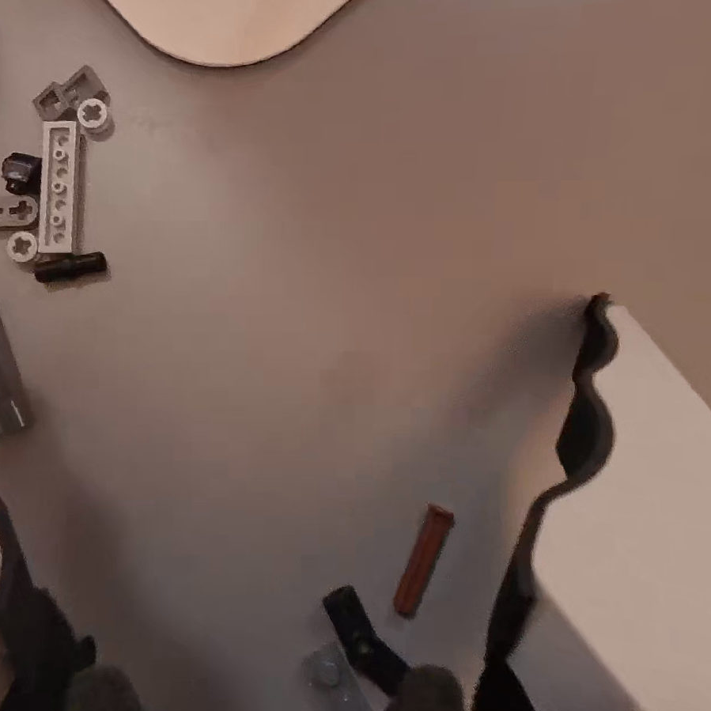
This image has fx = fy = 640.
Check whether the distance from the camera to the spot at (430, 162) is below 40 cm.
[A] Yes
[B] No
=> A
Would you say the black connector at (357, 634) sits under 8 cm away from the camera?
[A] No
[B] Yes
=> A
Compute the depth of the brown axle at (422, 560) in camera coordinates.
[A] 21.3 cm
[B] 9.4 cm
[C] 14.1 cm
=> C
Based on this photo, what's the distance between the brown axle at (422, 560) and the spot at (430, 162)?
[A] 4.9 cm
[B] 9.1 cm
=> B
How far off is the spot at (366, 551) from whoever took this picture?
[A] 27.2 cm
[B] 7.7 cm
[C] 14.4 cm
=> C
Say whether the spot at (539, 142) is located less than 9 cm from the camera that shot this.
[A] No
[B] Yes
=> A
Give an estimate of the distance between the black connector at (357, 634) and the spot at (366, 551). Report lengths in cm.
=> 1.7 cm.
